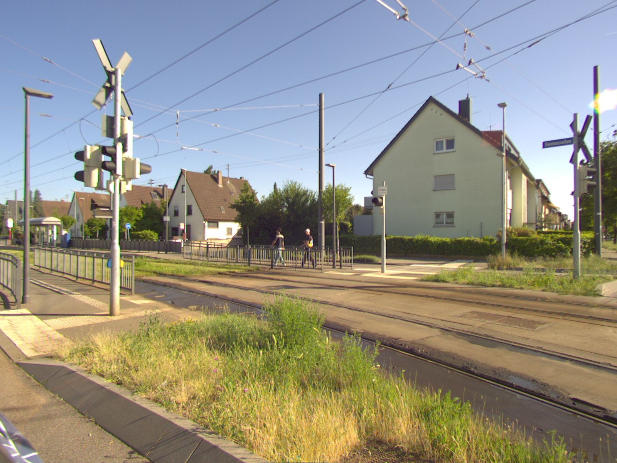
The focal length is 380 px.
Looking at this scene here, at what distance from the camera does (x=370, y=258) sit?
2299 cm

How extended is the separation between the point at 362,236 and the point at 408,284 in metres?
16.5

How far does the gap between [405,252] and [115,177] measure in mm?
21132

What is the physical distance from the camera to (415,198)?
30.6 m

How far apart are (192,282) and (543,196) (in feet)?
174

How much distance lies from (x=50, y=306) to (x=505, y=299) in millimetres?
9747

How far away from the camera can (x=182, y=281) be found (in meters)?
12.3

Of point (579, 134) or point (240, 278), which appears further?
point (240, 278)

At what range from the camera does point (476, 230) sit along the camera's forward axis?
91.8 ft

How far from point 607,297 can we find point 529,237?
16.5 meters

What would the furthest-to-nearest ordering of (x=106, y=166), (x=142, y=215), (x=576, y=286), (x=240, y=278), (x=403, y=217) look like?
(x=142, y=215) > (x=403, y=217) > (x=240, y=278) > (x=576, y=286) > (x=106, y=166)

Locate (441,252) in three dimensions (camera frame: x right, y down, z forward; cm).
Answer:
(826, 129, 2404)

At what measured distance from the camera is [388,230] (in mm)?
31850

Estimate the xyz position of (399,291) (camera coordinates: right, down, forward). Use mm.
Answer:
(2400, 1522, 10185)

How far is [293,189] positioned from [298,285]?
23183 mm

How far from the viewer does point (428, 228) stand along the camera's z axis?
2997 centimetres

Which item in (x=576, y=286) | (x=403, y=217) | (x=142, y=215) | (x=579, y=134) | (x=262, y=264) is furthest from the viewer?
(x=142, y=215)

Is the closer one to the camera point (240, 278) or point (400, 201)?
point (240, 278)

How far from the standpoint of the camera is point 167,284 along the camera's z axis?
11.5m

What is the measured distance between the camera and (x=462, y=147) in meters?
28.6

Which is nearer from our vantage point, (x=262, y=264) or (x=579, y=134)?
(x=579, y=134)

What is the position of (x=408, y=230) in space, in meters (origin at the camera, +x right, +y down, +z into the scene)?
(7.98, -0.04, 30.90)

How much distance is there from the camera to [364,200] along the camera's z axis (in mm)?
33588
